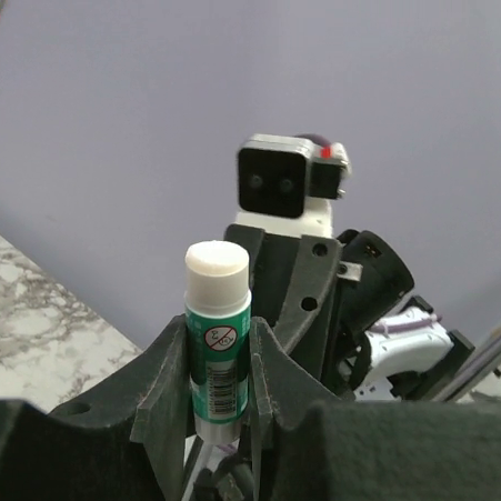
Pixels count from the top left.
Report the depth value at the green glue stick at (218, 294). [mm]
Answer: 118 millimetres.
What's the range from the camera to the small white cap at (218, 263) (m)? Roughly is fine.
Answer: 0.12 metres.
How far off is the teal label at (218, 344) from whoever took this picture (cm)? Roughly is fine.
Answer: 13 centimetres.
